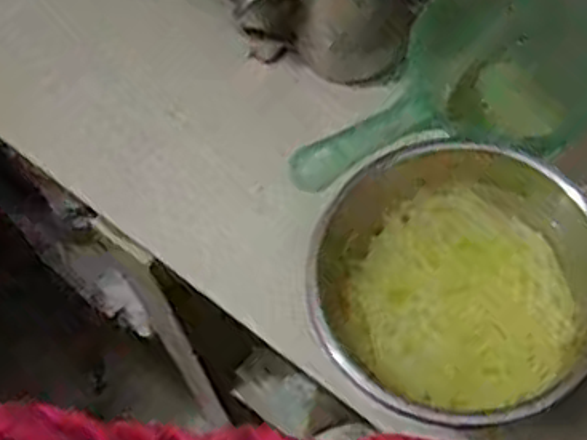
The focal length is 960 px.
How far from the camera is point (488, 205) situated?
2.393ft

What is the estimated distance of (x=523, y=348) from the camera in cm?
70.7

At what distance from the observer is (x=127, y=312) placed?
45.96 inches

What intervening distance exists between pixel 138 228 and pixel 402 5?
36.5 centimetres

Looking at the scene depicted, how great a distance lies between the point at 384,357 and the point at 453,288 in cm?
7.4

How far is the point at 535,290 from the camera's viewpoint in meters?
0.716

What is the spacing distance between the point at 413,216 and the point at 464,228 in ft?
0.132

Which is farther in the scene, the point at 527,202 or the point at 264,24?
the point at 264,24

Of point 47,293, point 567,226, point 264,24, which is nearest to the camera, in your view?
point 567,226

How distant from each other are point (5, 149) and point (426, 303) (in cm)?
47.2

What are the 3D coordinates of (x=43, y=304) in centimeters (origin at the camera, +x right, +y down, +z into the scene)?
(-28.7, 9.7, 111.8)

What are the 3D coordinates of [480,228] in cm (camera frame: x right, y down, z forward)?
(14.3, 0.6, 72.9)

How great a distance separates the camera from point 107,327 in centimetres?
116.8

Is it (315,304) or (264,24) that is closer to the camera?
(315,304)

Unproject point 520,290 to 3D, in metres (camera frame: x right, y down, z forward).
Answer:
(0.171, 0.053, 0.718)

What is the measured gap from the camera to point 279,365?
109.5cm

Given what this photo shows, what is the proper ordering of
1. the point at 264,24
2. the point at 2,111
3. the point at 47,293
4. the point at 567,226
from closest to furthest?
the point at 567,226 → the point at 264,24 → the point at 2,111 → the point at 47,293

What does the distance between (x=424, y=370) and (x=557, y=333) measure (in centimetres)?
10.2

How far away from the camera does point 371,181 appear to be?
0.725m

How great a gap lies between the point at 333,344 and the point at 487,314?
0.118m

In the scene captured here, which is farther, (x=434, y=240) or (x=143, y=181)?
(x=143, y=181)

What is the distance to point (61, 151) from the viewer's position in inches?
37.80

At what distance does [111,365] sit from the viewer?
1.189m
